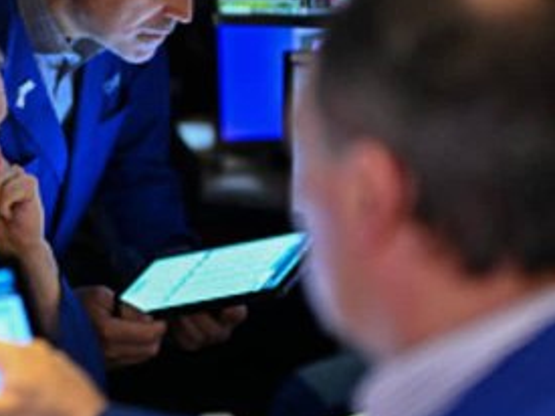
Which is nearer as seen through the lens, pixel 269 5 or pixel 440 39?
pixel 440 39

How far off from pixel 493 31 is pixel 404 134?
0.07m

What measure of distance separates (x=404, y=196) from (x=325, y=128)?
66 mm

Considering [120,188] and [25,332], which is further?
[120,188]

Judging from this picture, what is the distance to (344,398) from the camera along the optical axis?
4.41 m

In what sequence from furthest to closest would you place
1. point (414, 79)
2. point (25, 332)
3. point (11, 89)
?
point (11, 89)
point (25, 332)
point (414, 79)

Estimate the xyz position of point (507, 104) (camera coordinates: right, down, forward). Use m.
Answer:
(0.12, -0.06, 1.27)

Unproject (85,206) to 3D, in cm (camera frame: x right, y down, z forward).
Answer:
(-32, 0, 390)

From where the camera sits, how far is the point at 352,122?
4.27 feet

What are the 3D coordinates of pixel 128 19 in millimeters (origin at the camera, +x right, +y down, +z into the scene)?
(-228, -289, 3619)

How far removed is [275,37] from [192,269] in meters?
0.96

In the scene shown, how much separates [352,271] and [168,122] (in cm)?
276

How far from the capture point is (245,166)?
584 centimetres

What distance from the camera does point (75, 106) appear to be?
148 inches

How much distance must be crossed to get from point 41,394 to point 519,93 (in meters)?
0.58

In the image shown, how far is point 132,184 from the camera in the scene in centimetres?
403

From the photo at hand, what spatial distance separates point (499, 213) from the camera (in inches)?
50.9

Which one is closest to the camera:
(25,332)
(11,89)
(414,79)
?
(414,79)

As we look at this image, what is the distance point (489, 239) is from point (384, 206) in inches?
2.3

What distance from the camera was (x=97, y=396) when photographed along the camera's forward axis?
68.1 inches

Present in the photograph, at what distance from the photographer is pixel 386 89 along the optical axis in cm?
129

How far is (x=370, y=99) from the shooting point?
1.29 metres

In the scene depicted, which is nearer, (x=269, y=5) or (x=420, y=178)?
(x=420, y=178)
